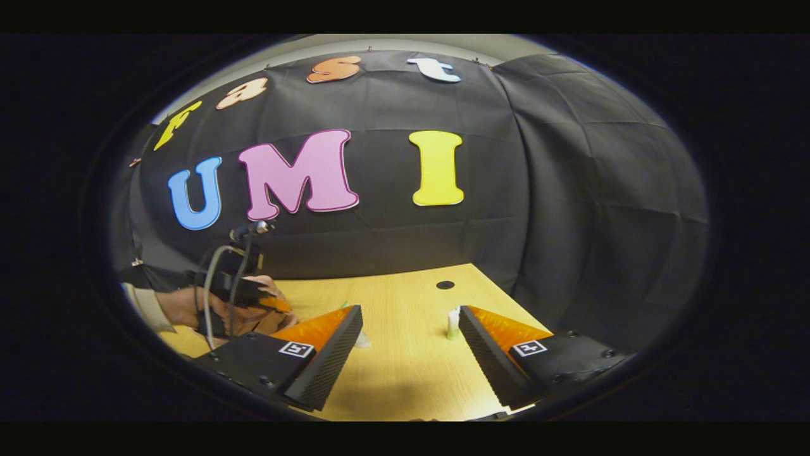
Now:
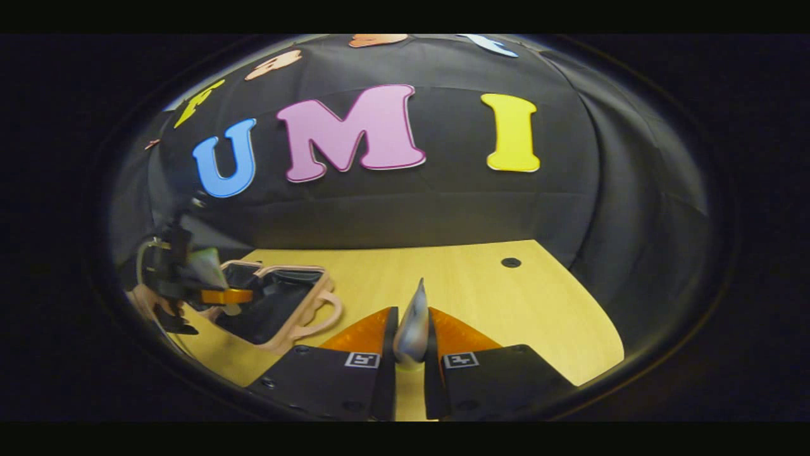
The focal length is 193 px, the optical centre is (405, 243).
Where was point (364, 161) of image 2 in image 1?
[309, 204]
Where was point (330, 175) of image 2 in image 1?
[282, 215]
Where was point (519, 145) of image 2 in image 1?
[442, 180]
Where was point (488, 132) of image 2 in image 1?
[414, 171]
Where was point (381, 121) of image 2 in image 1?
[321, 167]
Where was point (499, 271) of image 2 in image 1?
[434, 293]
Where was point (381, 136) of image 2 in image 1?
[322, 181]
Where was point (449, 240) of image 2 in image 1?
[388, 270]
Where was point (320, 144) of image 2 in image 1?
[273, 188]
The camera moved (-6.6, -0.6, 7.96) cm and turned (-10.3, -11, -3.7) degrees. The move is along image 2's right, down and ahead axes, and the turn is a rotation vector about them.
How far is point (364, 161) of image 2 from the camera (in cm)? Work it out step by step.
Same point in image 1: (309, 204)
Lens distortion: too large to triangulate
Estimated depth ≈ 40.8 cm
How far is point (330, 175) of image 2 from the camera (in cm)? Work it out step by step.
Same point in image 1: (282, 215)
Lens distortion: too large to triangulate
Estimated depth ≈ 43.0 cm
